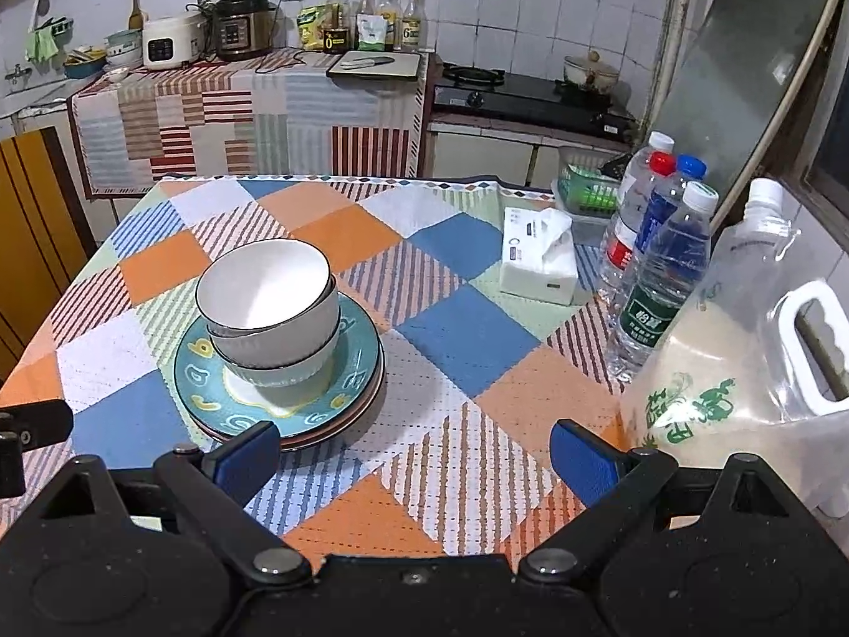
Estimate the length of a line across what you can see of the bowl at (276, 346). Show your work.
True size: about 10.5 cm
Opposite edges: (220, 353), (339, 310)
Size in pixels = sqrt((339 - 220)^2 + (353 - 310)^2) = 127 px
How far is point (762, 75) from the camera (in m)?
0.646
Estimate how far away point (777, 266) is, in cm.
25.7
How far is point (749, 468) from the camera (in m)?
0.076
